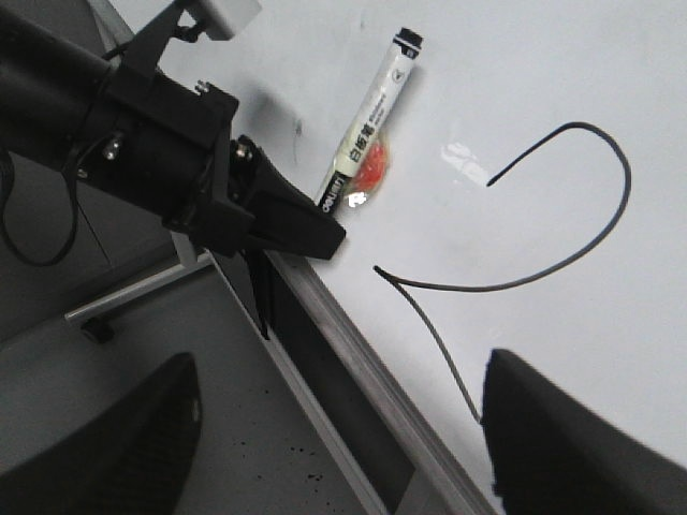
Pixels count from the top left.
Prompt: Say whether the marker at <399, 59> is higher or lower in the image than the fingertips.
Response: higher

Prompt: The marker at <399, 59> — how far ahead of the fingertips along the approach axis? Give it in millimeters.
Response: 196 millimeters

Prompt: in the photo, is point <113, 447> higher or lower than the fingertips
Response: lower

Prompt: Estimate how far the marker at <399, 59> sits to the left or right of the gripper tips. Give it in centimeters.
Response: right 3.0 centimeters

